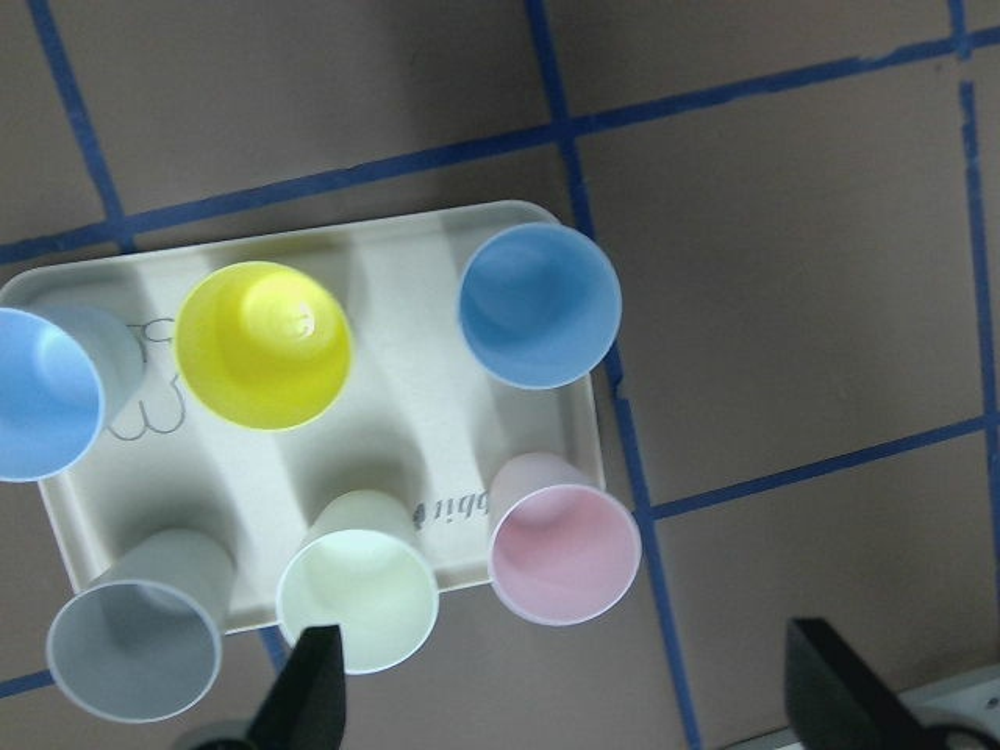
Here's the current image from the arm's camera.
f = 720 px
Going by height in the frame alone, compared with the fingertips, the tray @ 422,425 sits higher.
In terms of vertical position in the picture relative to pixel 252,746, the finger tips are further up.
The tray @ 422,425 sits 26.4cm from the gripper's fingertips.
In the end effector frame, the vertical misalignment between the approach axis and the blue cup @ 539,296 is 7.5cm up.
